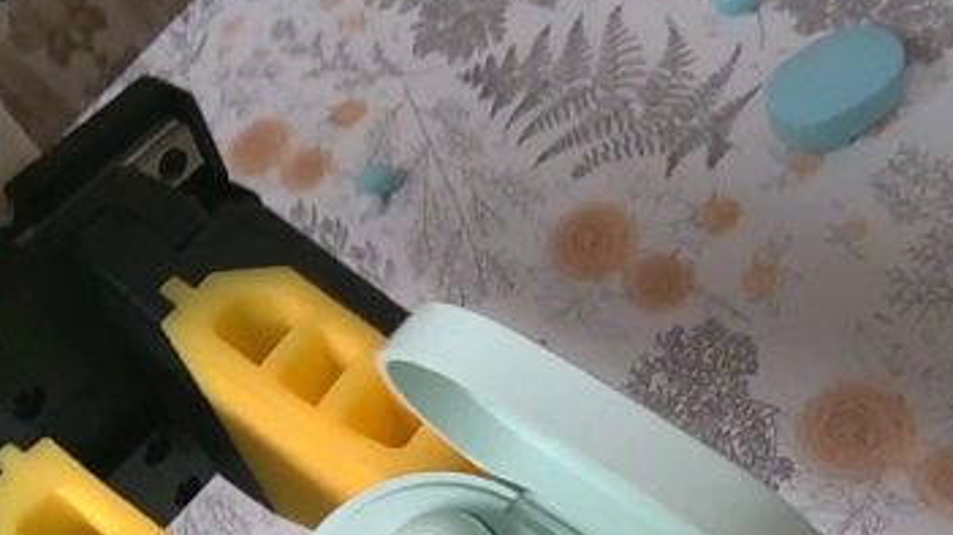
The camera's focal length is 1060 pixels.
- Which side edge, right or left, could the teal case at column 661, row 509 reach with the shorter sideways trip?
a: left b: right
- b: right
- Does dragging the teal case at column 661, row 509 rightward take it away from the middle of the image?
a: yes b: no
- a: yes
